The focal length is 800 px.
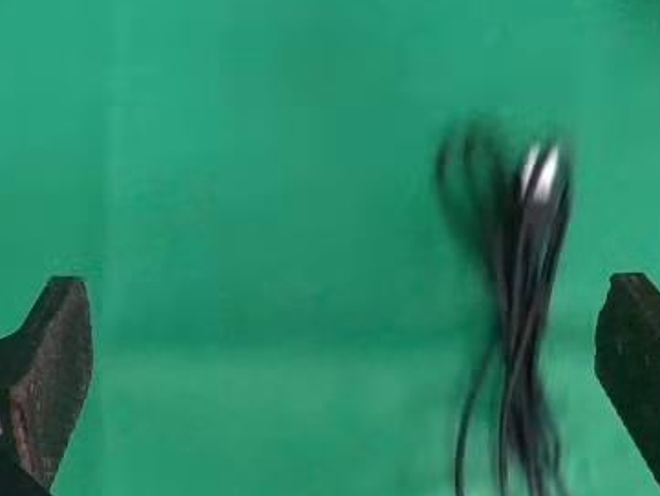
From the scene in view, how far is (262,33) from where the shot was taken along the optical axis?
0.309 meters

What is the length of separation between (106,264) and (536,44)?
19.4cm

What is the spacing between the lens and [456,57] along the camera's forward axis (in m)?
0.325

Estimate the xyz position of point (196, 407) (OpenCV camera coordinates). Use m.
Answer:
(-0.050, 0.059, 0.295)

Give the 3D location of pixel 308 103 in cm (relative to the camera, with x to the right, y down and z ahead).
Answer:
(-0.9, -5.6, 31.1)

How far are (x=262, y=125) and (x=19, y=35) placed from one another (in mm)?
95

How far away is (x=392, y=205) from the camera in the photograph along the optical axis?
31.2cm

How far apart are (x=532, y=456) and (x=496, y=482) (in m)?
0.018

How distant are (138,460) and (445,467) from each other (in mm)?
117

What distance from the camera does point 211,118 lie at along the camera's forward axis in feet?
0.991

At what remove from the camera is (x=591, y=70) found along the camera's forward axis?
1.099ft

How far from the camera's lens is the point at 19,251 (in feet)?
0.928

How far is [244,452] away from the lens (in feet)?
0.977

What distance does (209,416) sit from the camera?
0.970 ft

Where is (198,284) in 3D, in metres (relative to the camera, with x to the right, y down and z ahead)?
(-0.049, 0.014, 0.296)

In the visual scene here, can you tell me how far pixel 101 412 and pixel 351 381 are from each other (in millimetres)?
94

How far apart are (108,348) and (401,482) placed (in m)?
0.122

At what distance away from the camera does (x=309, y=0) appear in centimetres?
31.5
